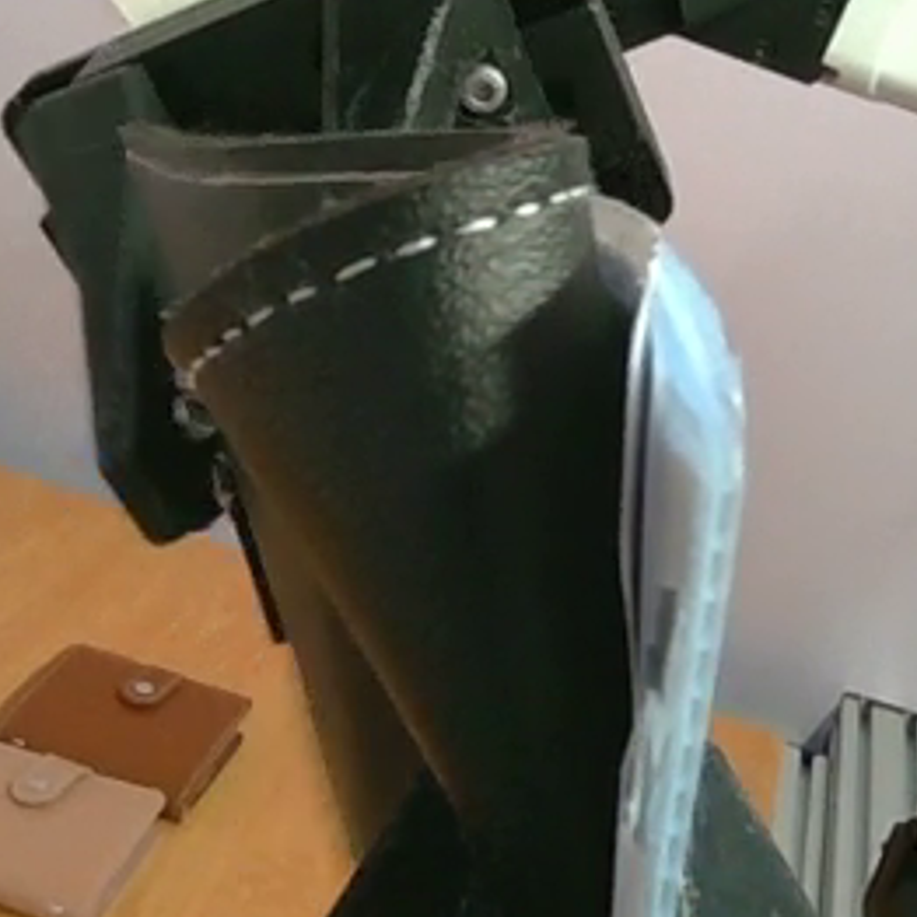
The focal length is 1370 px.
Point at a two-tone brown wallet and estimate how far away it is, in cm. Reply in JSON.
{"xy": [134, 722], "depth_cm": 68.2}
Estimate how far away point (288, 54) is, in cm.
21.3
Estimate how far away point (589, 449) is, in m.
0.074
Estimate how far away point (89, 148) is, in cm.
21.5
